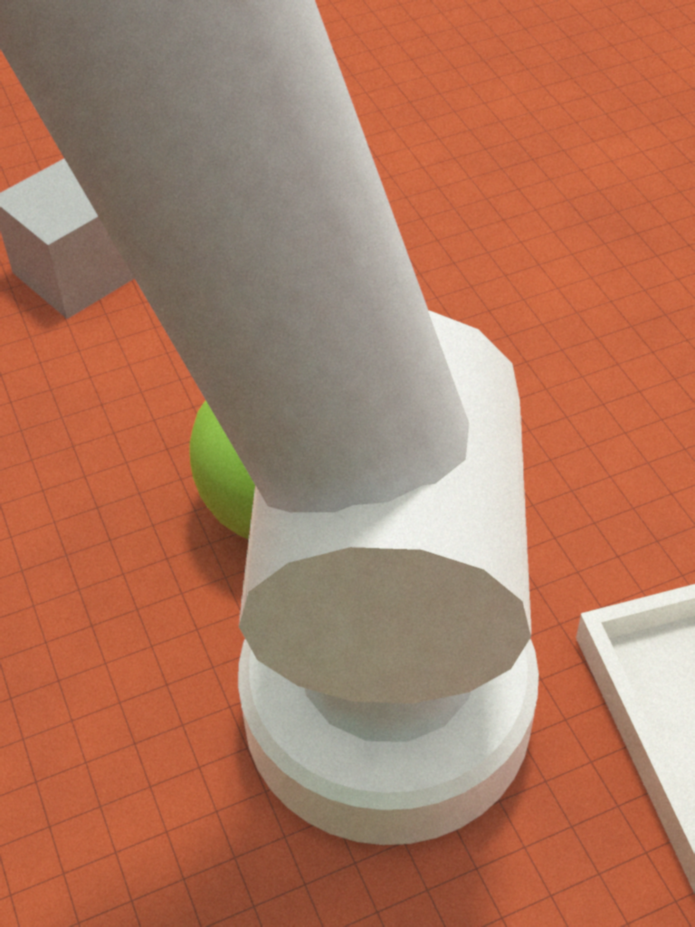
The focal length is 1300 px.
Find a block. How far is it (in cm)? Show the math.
Location: (59, 241)
Endpoints: (19, 183), (90, 304)
Size in the image = √((90 - 19)² + (304 - 183)²) = 140 px
Actual size ≈ 6.3 cm
Depth = focal length · actual size / size in the image = 1300 · 6.3 / 140 = 58.5 cm
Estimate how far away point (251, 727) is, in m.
0.431
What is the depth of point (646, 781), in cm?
44.6
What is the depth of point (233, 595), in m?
0.503
